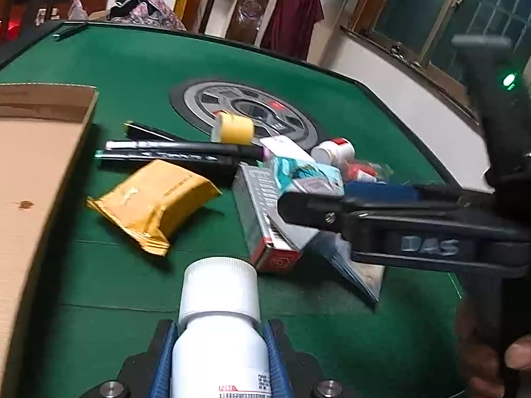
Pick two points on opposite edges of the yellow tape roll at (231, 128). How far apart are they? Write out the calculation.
Physical size ≈ 4.0 cm
Edges: (214, 125), (254, 132)
Apparent size = √((254 − 214)² + (132 − 125)²) = 41 px
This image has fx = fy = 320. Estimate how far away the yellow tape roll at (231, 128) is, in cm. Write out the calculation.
Depth = focal length × physical size ÷ apparent size = 320 × 4.0 ÷ 41 = 31.2 cm
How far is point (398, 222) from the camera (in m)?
0.12
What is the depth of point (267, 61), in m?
0.66
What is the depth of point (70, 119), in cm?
29.2
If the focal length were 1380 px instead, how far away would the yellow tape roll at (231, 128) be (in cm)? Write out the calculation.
Depth = focal length × physical size ÷ apparent size = 1380 × 4.0 ÷ 41 = 134.6 cm
